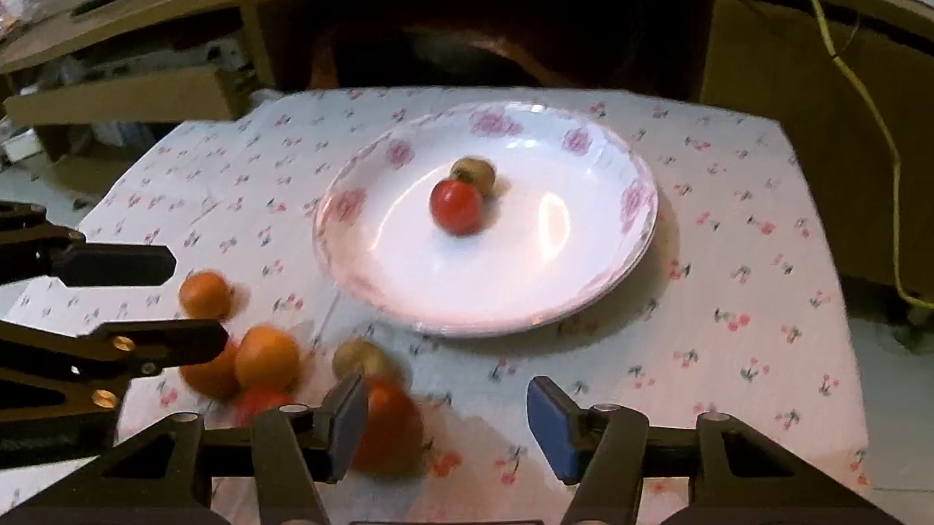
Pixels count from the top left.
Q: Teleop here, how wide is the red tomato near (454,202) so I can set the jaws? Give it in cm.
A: around 2.9 cm
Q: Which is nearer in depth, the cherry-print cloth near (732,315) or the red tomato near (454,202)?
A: the cherry-print cloth
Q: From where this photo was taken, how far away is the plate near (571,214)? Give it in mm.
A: around 274 mm
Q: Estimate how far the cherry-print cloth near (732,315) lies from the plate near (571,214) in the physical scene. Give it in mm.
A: around 105 mm
